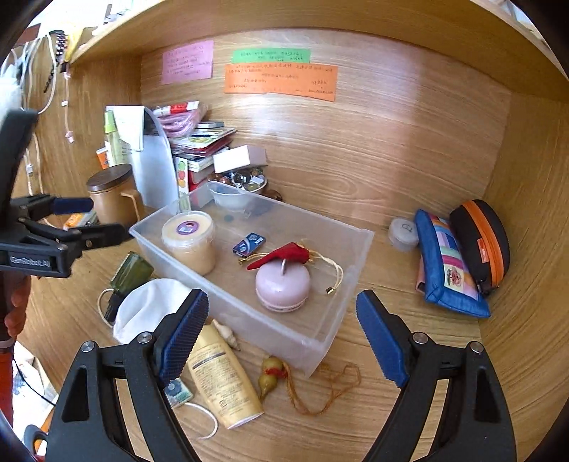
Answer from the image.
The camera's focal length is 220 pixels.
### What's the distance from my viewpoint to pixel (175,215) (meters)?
Somewhere near 0.288 meters.

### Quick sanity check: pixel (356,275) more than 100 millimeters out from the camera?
Yes.

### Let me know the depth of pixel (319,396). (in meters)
Roughly 0.166 meters.

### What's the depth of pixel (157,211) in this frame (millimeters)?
It's about 261 millimeters away.

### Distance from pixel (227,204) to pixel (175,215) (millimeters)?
Roughly 98 millimeters.

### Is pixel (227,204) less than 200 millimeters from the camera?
No.

